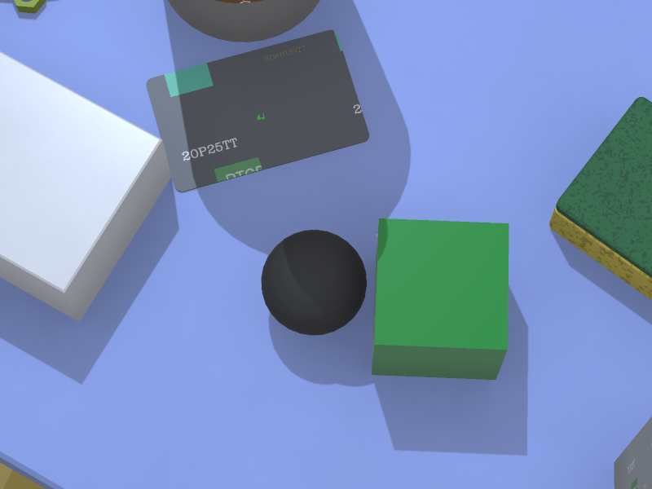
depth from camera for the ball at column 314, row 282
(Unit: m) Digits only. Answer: 0.710
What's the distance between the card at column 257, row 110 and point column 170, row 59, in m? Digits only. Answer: 0.045
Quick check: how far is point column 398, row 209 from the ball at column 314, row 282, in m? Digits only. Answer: 0.071
